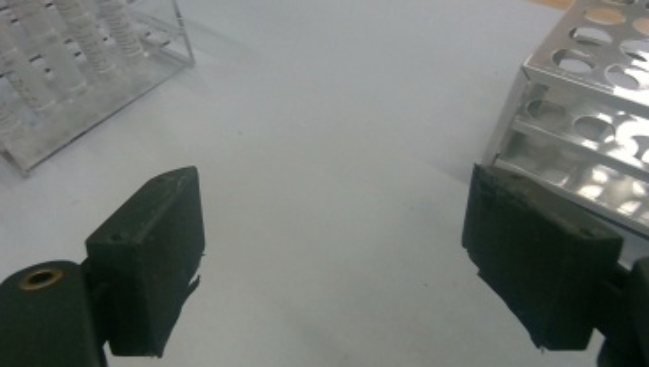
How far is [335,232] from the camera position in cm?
21.2

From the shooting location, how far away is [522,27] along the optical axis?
0.339 metres

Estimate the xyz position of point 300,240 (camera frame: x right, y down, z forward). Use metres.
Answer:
(-0.013, 0.031, 0.209)

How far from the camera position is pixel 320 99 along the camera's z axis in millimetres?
285

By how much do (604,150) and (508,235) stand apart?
0.135 m

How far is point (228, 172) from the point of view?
242mm

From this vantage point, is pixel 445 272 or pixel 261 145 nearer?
pixel 445 272

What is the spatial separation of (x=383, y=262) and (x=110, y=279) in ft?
0.498

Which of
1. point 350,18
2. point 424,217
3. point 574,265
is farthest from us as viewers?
point 350,18

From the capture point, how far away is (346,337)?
175 millimetres

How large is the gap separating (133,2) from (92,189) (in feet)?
0.417

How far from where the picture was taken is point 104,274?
0.066m

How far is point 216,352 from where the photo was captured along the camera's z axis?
0.563 feet

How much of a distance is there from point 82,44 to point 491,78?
0.946 feet

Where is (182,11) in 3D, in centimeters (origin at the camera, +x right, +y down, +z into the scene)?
(-14.1, -17.1, 37.8)

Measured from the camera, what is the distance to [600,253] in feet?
0.230

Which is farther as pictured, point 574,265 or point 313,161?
point 313,161

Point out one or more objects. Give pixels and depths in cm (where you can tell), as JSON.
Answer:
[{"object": "clear rack", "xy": [66, 115]}, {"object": "metal rack", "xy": [604, 96], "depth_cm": 17.0}]
